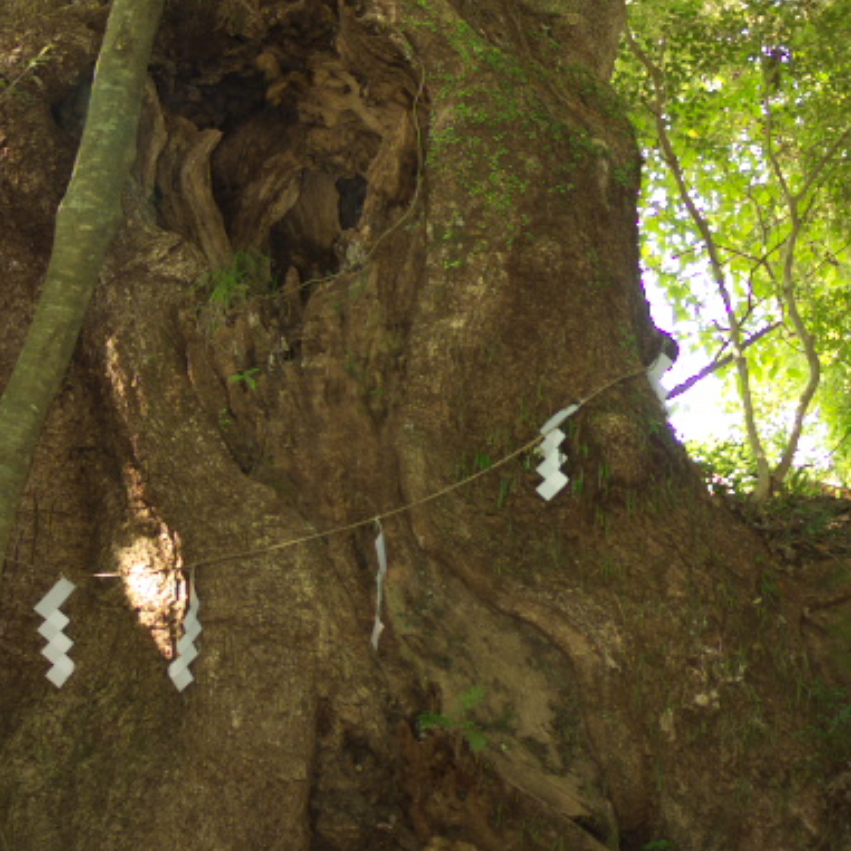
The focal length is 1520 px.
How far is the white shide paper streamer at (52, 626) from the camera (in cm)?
443.0
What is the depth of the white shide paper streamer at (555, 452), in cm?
454.7
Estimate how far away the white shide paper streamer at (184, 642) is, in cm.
430.1
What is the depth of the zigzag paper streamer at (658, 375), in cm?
498.4
